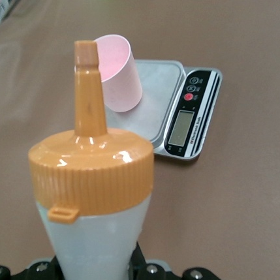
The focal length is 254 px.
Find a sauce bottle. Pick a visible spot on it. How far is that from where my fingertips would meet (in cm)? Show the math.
Where the fingertips would meet: pixel (104, 249), depth ~ 16.4 cm
Sauce bottle: pixel (91, 194), depth ~ 8.4 cm
Ahead = object depth - fingertip depth = 8.4 - 16.4 = -8.0 cm
Right of the fingertips ~ 0.1 cm
Down from the fingertips ~ -4.7 cm
Distance = sqrt(ahead**2 + right**2 + down**2) = sqrt((-8.0)**2 + 0.1**2 + (-4.7)**2) = 9.3 cm
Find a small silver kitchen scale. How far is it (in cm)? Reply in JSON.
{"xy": [187, 123], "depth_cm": 34.5}
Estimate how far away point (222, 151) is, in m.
0.333
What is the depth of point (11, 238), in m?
0.404
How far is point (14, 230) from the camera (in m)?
0.408
